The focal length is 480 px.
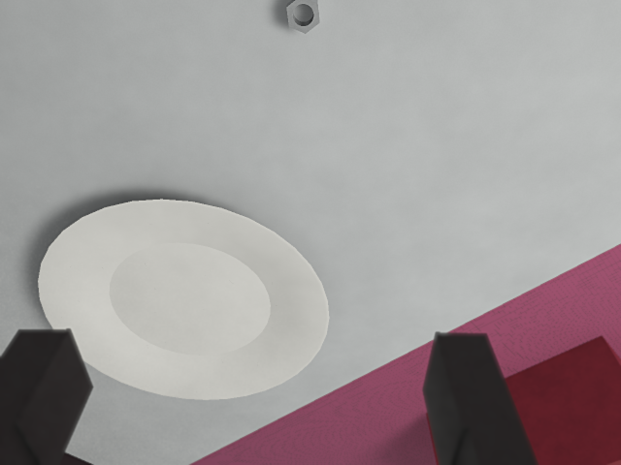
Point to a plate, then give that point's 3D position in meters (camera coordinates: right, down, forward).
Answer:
(184, 299), at (-0.118, 0.064, 0.456)

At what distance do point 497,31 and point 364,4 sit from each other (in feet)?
0.289

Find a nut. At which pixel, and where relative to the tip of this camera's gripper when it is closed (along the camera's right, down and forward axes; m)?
(300,24), offset (0.004, -0.155, 0.208)

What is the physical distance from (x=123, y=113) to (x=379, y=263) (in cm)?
24.2

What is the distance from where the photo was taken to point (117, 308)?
1.521ft

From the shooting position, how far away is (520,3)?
0.990ft

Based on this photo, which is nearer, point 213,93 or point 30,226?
point 213,93

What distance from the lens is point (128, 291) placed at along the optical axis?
450mm

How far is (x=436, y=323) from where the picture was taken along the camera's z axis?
48.1cm

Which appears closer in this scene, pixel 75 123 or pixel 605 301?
pixel 75 123

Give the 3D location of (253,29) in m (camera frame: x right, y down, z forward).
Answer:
(-0.037, -0.131, 0.312)

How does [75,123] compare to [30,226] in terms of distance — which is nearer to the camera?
[75,123]

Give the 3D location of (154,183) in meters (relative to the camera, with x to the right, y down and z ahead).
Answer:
(-0.123, -0.039, 0.383)

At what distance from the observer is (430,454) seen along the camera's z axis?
196.0 cm

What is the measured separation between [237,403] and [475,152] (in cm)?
39.0

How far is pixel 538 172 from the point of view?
376 millimetres

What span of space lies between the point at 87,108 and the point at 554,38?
32.1cm

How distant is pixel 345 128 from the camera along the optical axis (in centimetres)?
35.4

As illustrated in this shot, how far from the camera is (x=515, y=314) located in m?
1.458
